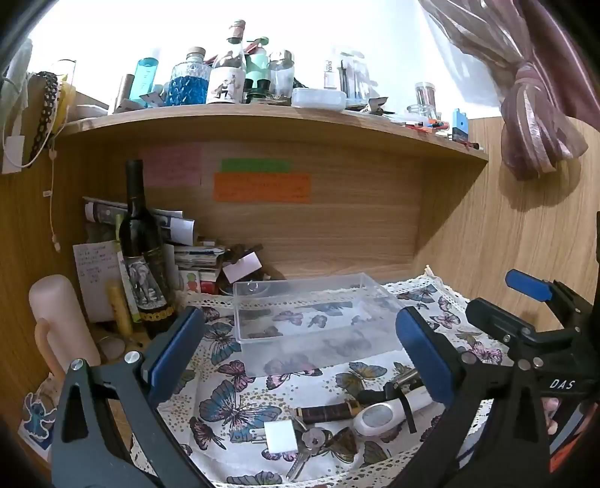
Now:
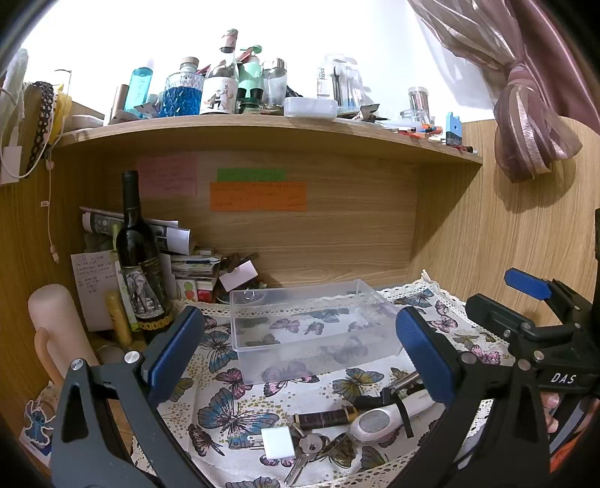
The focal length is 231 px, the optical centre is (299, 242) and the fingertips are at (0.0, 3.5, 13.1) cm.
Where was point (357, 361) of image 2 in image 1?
[360, 355]
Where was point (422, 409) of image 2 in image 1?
[424, 405]
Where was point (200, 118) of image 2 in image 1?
[206, 108]
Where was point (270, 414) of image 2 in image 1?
[273, 407]
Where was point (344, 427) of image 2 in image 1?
[346, 422]
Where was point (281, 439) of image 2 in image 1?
[283, 433]
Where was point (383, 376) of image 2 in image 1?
[386, 370]
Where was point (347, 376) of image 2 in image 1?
[350, 370]
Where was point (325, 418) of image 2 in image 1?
[328, 412]
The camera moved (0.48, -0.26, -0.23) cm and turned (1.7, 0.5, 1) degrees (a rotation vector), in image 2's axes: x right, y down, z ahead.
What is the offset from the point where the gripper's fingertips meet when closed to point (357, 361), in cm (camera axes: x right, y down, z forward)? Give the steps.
Match in image 1: (360, 355)
Lens distortion: too large to triangulate
Estimated depth ≈ 30.6 cm
Right of the camera ≈ 8.6 cm
Down from the camera ≈ 17.9 cm
Offset = (right, down, depth) − fingertips = (8.6, 17.9, 30.6) − (0.0, 3.5, 13.1) = (8.6, 14.4, 17.5) cm
Between the fingers? no
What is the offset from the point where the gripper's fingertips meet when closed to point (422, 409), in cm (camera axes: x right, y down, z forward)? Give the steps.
Match in image 1: (424, 405)
Lens distortion: too large to triangulate
Estimated depth ≈ 19.9 cm
Right of the camera ≈ 15.2 cm
Down from the camera ≈ 20.8 cm
Offset = (right, down, depth) − fingertips = (15.2, 20.8, 19.9) − (0.0, 3.5, 13.1) = (15.2, 17.3, 6.8) cm
Between the fingers? no
